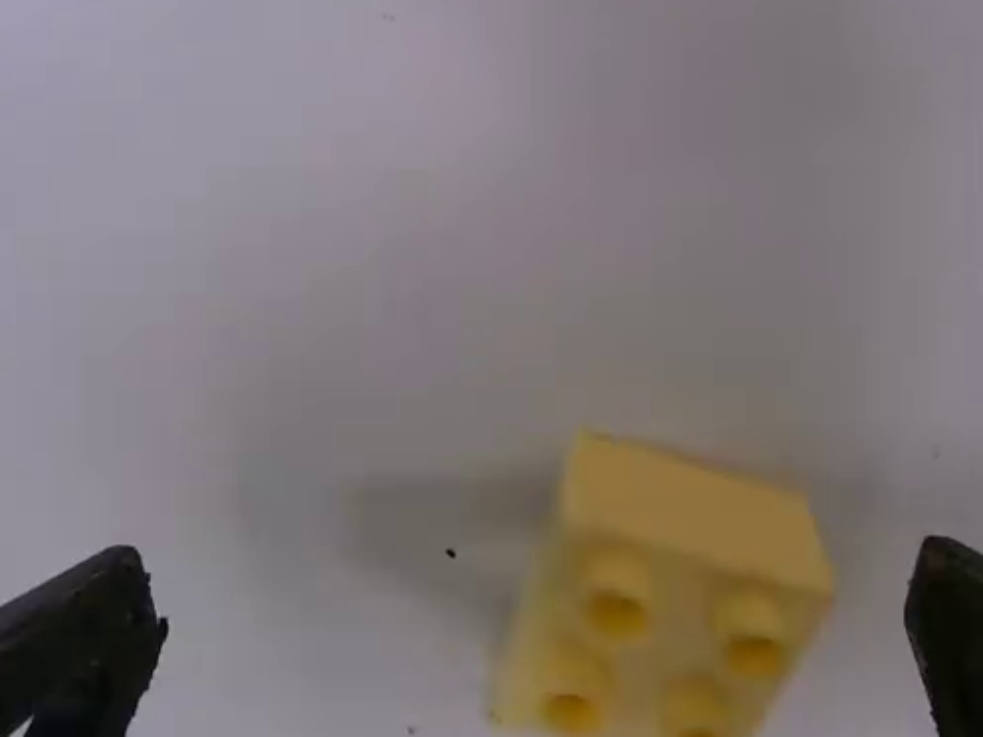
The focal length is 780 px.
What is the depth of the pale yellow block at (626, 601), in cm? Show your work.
Real size ≈ 3.2 cm
Edge pixels: (528, 569), (797, 659)
Apparent size = √((797 − 528)² + (659 − 569)²) = 284 px
Distance from the camera = focal length × real size ÷ apparent size = 780 × 3.2 ÷ 284 = 8.8 cm
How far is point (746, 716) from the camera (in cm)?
9.2
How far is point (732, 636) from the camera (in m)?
0.087
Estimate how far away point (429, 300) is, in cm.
10.0
